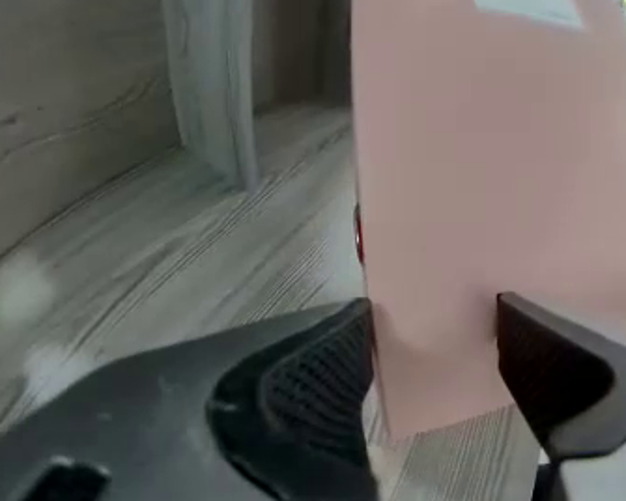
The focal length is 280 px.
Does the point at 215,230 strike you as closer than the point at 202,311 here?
No

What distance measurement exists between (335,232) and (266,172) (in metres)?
0.11

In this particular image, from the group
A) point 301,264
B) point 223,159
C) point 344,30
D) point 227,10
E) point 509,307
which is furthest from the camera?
point 344,30

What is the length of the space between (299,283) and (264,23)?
1.094ft

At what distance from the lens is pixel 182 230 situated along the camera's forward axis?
278 mm

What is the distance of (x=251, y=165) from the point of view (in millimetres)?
291

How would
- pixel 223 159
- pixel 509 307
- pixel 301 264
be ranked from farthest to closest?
1. pixel 223 159
2. pixel 301 264
3. pixel 509 307

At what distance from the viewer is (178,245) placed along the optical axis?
269mm

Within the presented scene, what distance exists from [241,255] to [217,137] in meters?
0.12

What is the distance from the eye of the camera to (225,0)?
17.1cm

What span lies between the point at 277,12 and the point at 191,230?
304 millimetres

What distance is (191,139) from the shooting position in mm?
328

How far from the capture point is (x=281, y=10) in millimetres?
317

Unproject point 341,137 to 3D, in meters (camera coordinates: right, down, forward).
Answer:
(0.032, -0.154, 0.375)

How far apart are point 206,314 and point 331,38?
423 millimetres

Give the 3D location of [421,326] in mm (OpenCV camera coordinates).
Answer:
(37, 29, 100)

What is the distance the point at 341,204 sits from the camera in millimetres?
300

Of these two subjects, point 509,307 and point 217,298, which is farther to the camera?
point 217,298

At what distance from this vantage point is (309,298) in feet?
0.79

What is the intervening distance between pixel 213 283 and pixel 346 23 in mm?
398

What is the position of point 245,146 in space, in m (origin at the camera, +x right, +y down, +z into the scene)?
(-0.068, -0.094, 0.271)

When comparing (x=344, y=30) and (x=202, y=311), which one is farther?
(x=344, y=30)

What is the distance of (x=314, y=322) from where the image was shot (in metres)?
0.08
